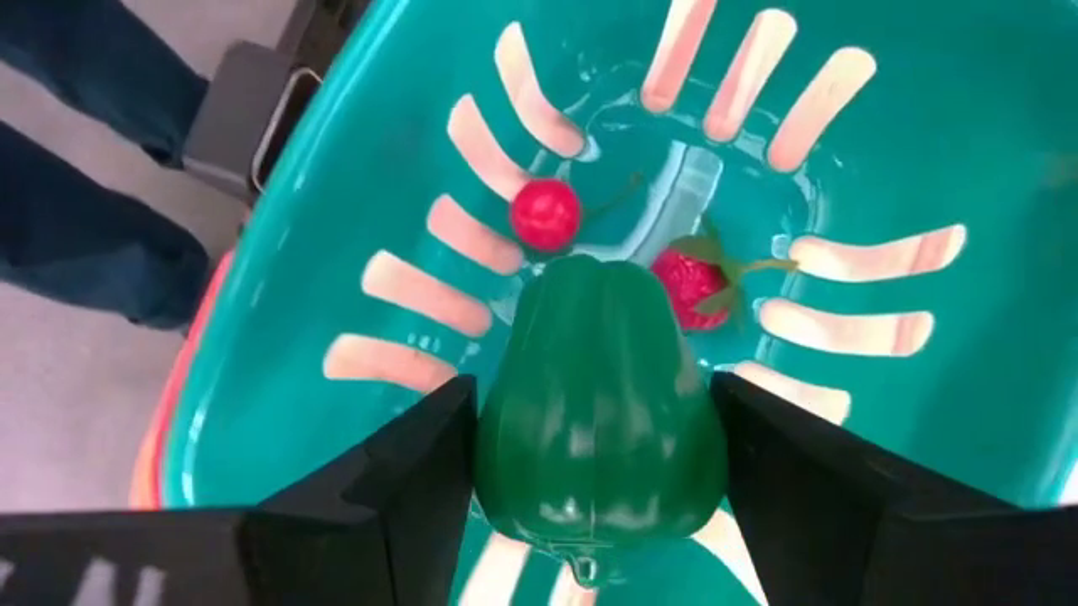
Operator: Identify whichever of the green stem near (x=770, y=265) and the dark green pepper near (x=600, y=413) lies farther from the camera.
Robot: the green stem
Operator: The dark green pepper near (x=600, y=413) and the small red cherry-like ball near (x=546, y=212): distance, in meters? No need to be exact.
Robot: around 0.12 m
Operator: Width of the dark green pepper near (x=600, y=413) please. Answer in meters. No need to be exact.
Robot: around 0.04 m
